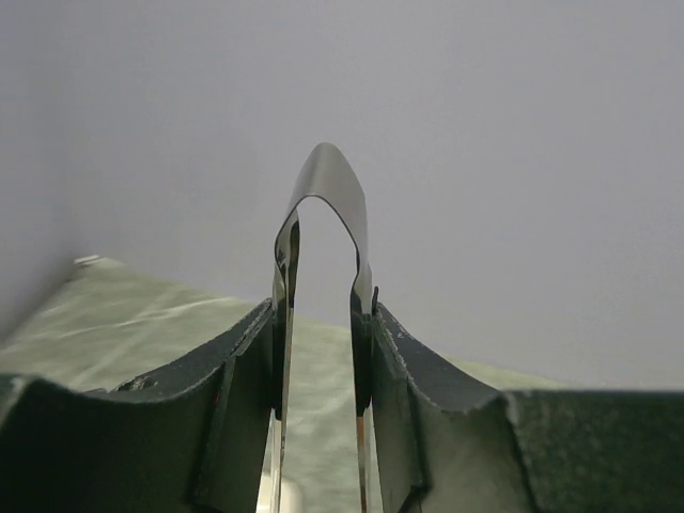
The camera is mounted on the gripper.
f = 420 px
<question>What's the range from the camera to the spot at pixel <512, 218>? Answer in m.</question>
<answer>0.437 meters or so.</answer>
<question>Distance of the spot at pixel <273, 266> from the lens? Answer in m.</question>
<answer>About 0.523 meters.</answer>
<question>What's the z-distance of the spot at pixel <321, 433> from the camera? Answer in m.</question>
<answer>Estimated at 0.430 meters.</answer>
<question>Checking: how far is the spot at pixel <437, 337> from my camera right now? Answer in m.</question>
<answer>Maybe 0.548 meters.</answer>
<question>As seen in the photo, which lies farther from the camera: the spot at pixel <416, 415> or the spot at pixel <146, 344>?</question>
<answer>The farther one is the spot at pixel <146, 344>.</answer>
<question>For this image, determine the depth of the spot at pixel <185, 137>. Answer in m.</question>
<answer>About 0.446 meters from the camera.</answer>
